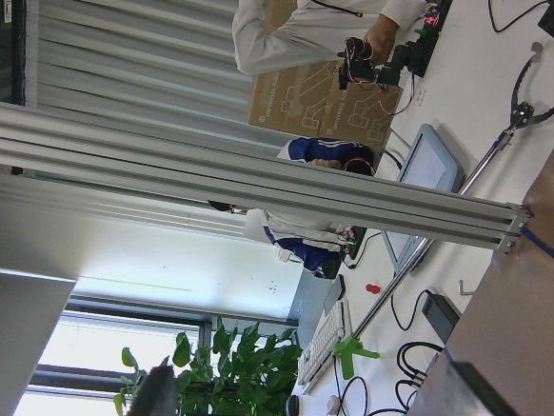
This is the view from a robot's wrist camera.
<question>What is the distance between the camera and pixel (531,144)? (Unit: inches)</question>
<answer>That's 27.9 in.</answer>
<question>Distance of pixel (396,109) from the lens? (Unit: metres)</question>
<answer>That's 1.262 m.</answer>
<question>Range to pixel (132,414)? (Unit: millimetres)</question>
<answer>Around 113 mm.</answer>
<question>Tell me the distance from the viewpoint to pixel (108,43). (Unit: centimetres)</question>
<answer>Roughly 312.1 cm.</answer>
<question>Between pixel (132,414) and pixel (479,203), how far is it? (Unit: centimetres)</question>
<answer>It comes to 55.1 cm.</answer>
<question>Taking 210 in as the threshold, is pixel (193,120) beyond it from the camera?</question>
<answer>No.</answer>
